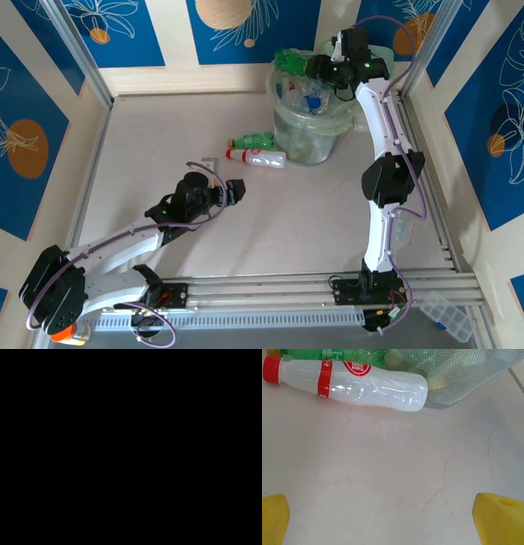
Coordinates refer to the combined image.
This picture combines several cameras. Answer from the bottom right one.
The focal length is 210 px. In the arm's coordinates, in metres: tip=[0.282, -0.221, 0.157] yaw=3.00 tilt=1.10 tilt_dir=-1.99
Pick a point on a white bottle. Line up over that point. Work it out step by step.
White bottle: at (366, 389)
Spot straight below the gripper: (311, 536)
Error right in the image: about 0.029 m
Error up in the image: about 0.158 m
Image right, in the arm's axes = (cos(yaw), sin(yaw)) = (cos(3.00), sin(3.00)) = (-0.990, 0.141)
Image up, in the arm's axes = (-sin(yaw), cos(yaw)) = (-0.141, -0.990)
Move = error right * image right + error up * image up = 0.029 * (-0.990, 0.141) + 0.158 * (-0.141, -0.990) = (-0.051, -0.152) m
New position = tip + move = (0.282, -0.221) + (-0.051, -0.152) = (0.231, -0.373) m
Distance to move = sqrt((-0.051)^2 + (-0.152)^2) = 0.160 m
Lined up to begin with (within 0.02 m)? 0.160 >= 0.02, so no
